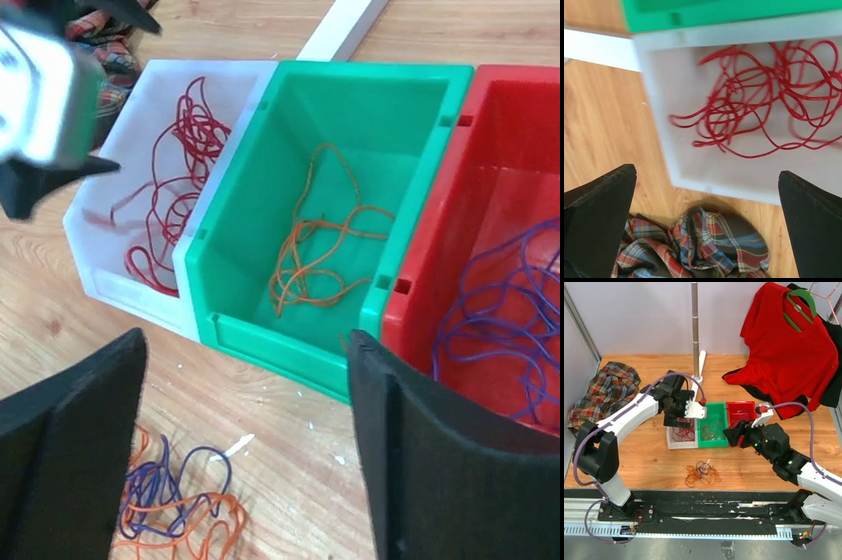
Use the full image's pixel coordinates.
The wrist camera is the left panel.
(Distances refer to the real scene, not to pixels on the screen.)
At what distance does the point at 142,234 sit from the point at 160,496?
19.3 cm

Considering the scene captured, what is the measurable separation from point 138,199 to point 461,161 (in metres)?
0.244

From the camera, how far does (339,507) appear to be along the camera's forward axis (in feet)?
0.914

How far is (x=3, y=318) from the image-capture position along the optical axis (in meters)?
0.462

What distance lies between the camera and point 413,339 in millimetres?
240

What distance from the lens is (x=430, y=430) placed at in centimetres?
7.7

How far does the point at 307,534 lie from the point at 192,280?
157 mm

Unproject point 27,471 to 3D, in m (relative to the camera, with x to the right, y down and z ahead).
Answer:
(-0.038, 0.028, 0.074)

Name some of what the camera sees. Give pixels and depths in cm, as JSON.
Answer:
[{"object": "white bin", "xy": [129, 297], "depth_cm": 35.2}, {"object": "green bin", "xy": [385, 129], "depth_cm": 32.0}]

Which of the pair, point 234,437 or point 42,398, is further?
point 234,437

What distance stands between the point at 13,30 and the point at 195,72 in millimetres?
204

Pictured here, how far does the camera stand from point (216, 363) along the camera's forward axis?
1.138 ft

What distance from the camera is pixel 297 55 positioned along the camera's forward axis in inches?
16.72

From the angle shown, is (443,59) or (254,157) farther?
(443,59)

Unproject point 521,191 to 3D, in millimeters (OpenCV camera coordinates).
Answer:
(142, -53, 298)

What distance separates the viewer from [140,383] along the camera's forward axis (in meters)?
0.139

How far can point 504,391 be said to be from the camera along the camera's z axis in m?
0.264

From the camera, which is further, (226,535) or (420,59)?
(420,59)
